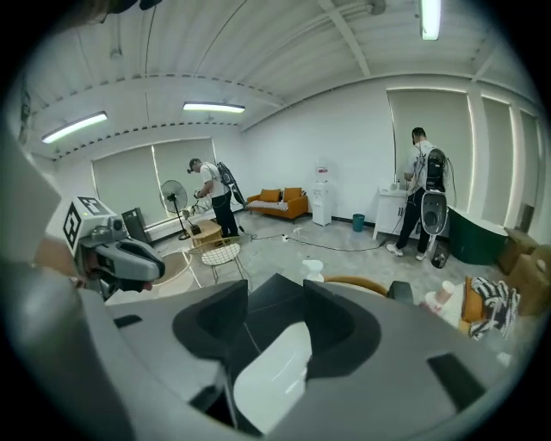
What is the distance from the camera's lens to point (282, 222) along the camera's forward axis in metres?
2.91

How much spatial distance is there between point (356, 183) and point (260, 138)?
281.8 cm

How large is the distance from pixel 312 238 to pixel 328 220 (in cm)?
66.5

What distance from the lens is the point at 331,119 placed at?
6.568 feet

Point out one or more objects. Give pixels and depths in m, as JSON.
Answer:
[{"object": "bottle", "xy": [313, 269], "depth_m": 0.315}]

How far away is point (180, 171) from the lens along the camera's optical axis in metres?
2.92

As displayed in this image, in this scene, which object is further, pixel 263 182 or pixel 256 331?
pixel 263 182

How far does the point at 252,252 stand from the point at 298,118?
2.92 meters

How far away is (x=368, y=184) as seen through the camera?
6.552ft

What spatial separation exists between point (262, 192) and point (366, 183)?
263.6 centimetres

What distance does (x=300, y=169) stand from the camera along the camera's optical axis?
2862mm

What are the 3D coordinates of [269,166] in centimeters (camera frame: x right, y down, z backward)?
(-16.7, -147.4, -348.5)

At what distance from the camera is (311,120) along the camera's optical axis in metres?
2.27

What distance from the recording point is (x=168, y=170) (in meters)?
2.70

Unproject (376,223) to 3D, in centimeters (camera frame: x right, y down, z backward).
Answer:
(155.7, 6.5, -169.6)

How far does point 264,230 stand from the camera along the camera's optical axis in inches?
105.06

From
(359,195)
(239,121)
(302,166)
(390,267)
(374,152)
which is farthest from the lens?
(239,121)

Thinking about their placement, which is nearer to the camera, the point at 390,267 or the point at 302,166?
the point at 390,267
